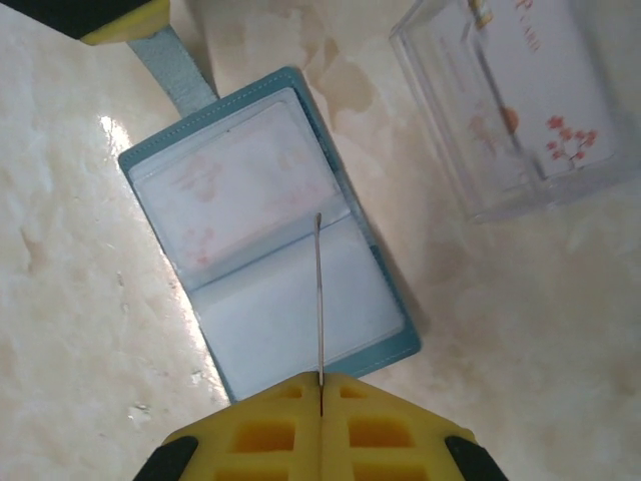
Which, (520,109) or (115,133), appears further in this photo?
(115,133)

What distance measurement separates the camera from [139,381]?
22.4 centimetres

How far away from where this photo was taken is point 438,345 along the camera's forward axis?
0.211m

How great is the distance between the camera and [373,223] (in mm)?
206

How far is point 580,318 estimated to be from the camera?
20.4 centimetres

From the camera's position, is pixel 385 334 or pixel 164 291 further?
pixel 164 291

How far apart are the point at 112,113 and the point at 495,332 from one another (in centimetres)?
23.3

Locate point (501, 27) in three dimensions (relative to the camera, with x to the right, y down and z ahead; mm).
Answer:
(74, -89, 161)

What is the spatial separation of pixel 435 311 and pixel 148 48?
0.634 ft

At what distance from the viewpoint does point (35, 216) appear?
8.51 inches

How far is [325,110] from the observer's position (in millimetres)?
200

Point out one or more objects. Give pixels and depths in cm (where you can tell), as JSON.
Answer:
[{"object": "clear tray", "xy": [546, 195]}, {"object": "thin card", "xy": [321, 302], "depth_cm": 19.4}, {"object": "pale card", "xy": [236, 185], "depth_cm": 19.8}]

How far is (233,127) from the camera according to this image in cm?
19.5

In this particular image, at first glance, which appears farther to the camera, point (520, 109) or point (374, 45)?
point (374, 45)

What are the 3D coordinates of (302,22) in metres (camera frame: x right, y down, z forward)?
(-0.009, -0.111, 0.196)

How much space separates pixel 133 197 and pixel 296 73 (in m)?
0.109

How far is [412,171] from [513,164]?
0.047m

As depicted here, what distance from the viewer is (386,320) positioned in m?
0.195
